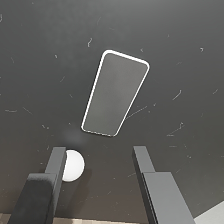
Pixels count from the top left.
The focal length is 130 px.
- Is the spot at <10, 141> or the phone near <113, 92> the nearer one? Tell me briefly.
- The phone near <113, 92> is closer.
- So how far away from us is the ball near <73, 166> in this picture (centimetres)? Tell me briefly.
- 23.5 centimetres.
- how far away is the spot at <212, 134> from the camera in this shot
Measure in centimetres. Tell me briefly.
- Estimated at 30.3 centimetres.
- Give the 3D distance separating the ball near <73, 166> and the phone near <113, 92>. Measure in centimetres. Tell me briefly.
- The distance is about 14.8 centimetres.
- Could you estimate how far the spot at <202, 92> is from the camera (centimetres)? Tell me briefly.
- The spot at <202, 92> sits about 24.1 centimetres away.
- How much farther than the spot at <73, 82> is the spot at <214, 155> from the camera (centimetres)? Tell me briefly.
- Roughly 14.9 centimetres.
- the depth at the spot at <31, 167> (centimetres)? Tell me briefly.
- That's 29.0 centimetres.
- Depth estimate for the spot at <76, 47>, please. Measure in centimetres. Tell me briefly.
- It's about 17.2 centimetres away.
